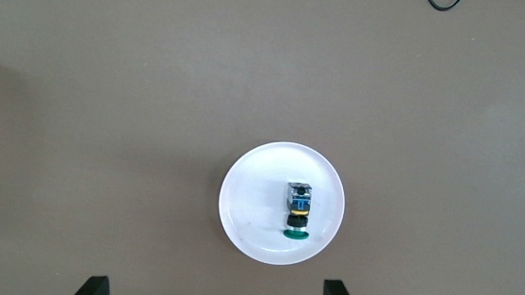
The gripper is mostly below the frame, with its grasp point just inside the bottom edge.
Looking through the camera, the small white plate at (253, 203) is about 0.550 metres away.
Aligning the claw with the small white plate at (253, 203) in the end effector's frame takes 0.029 metres to the right and 0.057 metres down.
